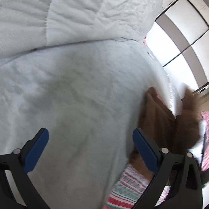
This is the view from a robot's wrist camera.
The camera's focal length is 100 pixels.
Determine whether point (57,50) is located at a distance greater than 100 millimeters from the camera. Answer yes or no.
Yes
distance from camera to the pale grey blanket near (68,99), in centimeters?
Estimated at 19.9 centimeters.
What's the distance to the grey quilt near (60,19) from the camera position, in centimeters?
Depth: 13.9 centimeters.
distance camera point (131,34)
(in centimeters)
Close to 56.7 centimeters.
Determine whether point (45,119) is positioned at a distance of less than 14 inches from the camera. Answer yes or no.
Yes
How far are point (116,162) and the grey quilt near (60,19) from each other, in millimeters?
Best guess: 330 millimeters.
